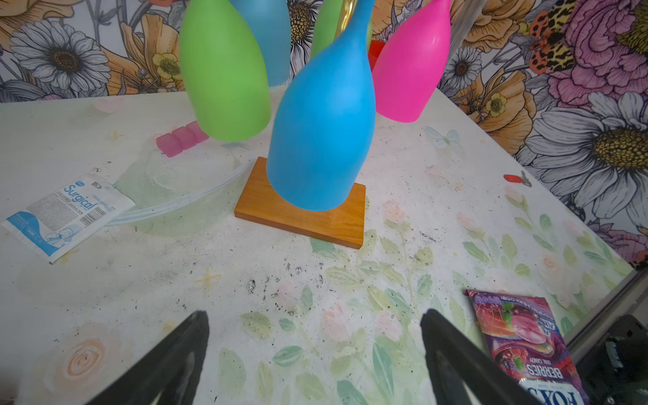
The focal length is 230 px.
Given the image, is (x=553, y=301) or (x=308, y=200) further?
(x=553, y=301)

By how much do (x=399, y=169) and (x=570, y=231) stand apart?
0.402 meters

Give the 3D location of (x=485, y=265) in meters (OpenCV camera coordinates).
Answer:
(0.307, 0.118, 0.415)

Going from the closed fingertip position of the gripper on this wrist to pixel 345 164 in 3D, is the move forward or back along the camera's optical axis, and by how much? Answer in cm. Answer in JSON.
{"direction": "forward", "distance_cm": 6.7}

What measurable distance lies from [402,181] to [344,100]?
1.313 feet

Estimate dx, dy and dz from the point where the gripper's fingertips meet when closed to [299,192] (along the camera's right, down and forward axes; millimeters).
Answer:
(-14, -53, 86)

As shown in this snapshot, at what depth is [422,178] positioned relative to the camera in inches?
20.26

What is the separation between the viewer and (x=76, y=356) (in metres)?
0.250

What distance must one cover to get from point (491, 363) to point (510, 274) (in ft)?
1.518

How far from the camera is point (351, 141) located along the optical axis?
0.151 metres

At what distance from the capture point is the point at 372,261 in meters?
0.377

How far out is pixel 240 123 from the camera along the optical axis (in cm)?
23.0

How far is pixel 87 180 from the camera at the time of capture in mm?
361

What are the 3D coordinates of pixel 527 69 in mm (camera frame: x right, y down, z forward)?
(583, -328, 630)

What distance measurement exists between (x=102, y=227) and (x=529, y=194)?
33.88 inches

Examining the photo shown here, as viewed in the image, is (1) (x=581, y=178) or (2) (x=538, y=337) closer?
(2) (x=538, y=337)

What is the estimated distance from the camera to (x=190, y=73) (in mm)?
197

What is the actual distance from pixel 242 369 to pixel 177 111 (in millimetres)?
476

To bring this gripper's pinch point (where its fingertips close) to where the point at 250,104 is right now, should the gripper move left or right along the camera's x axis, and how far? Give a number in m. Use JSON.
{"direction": "left", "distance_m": 0.065}

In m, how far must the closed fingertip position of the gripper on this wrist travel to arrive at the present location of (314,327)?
0.242

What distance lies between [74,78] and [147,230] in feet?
1.243

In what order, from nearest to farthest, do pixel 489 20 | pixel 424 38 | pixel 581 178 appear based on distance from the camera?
pixel 424 38
pixel 581 178
pixel 489 20

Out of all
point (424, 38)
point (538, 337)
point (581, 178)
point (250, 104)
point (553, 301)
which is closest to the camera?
point (250, 104)

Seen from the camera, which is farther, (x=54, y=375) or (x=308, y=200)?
(x=54, y=375)

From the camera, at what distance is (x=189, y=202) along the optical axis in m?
0.378

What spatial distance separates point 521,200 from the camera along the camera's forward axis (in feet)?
1.760

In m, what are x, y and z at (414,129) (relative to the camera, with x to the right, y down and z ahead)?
(0.265, -0.172, 0.622)
